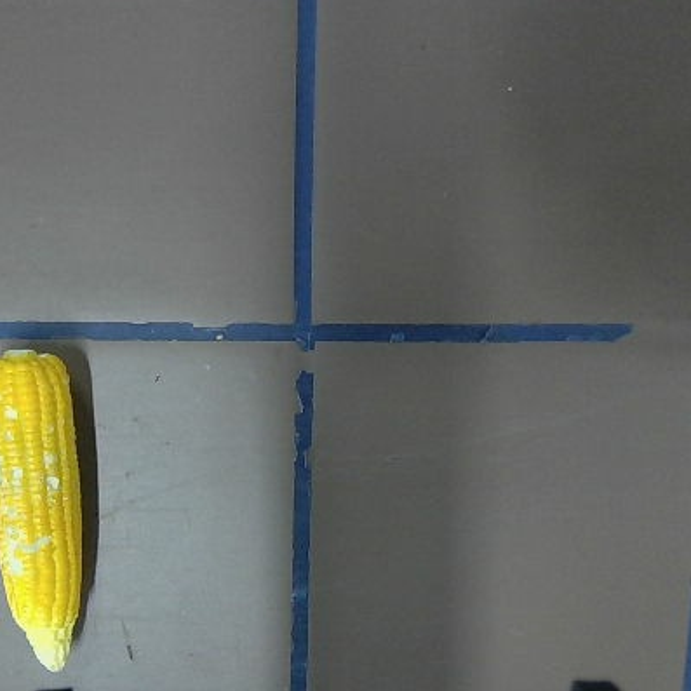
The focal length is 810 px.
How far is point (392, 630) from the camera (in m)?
0.494
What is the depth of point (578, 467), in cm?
47.4
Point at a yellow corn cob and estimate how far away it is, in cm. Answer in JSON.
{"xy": [26, 420], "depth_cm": 43.7}
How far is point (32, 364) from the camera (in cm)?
44.0
